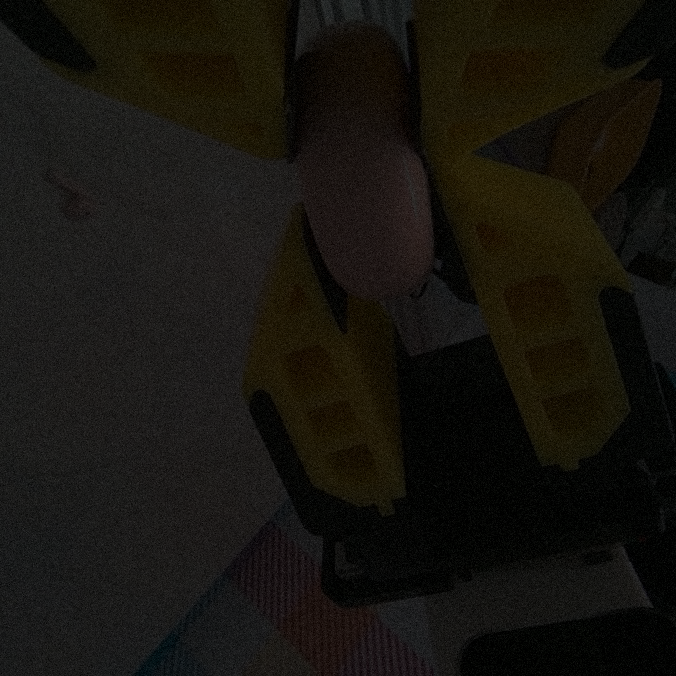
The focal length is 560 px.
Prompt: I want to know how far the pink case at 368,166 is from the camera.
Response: 8.0 cm

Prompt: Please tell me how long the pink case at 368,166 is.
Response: 4.3 cm

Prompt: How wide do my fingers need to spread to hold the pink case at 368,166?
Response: 1.8 cm

